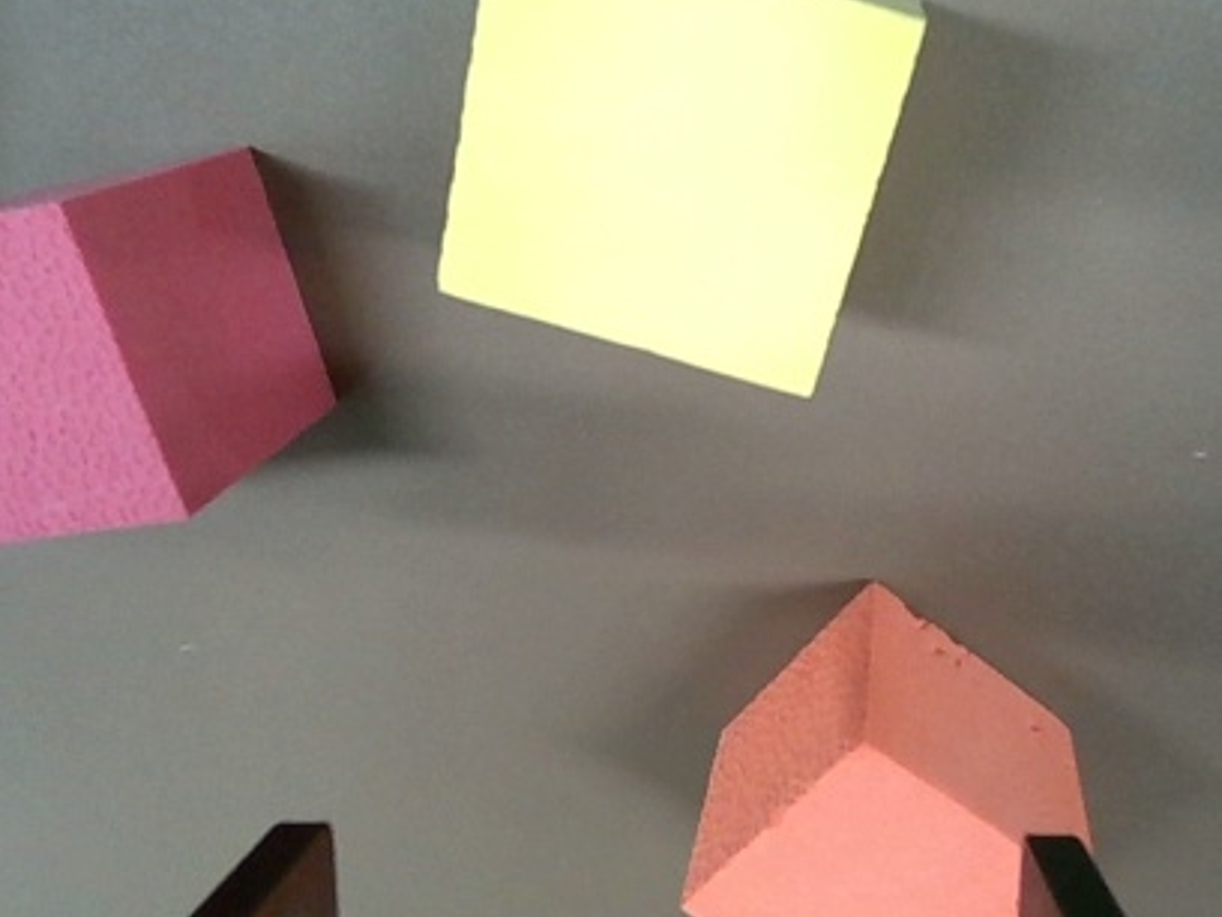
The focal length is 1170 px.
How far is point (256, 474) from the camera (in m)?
0.28
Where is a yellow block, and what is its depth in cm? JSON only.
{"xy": [678, 103], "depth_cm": 17.0}
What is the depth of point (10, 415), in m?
0.21
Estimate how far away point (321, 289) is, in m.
0.26
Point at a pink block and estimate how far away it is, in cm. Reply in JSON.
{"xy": [61, 364], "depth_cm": 20.3}
